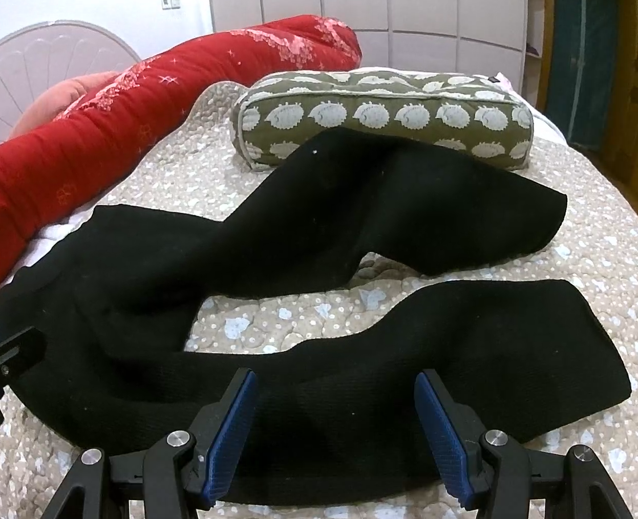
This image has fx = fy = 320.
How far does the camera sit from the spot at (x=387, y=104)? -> about 34.0 cm
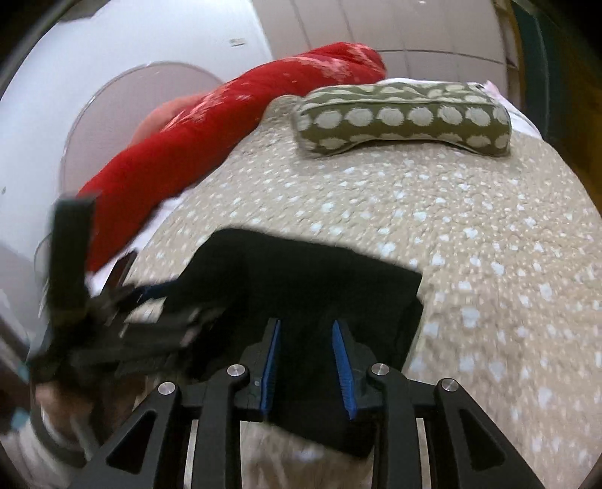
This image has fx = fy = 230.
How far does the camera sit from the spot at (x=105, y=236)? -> about 36.6 cm
